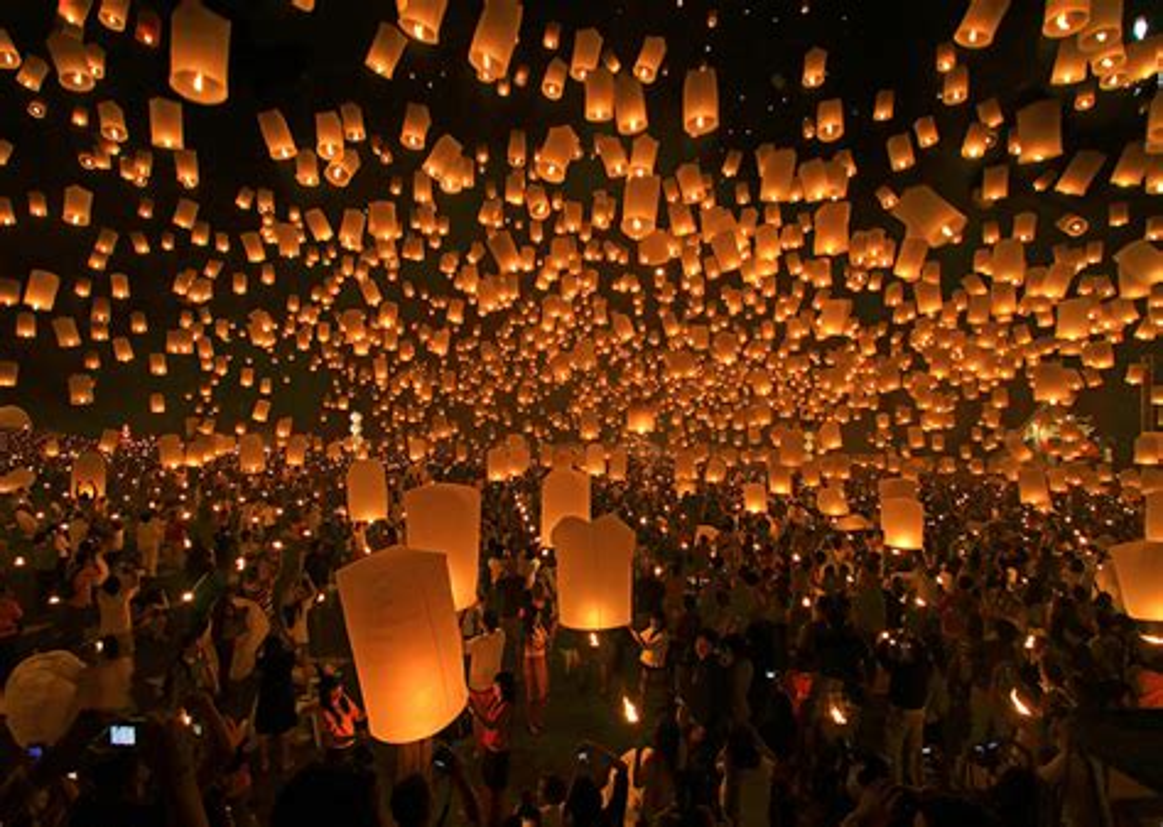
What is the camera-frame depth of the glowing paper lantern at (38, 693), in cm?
309.8
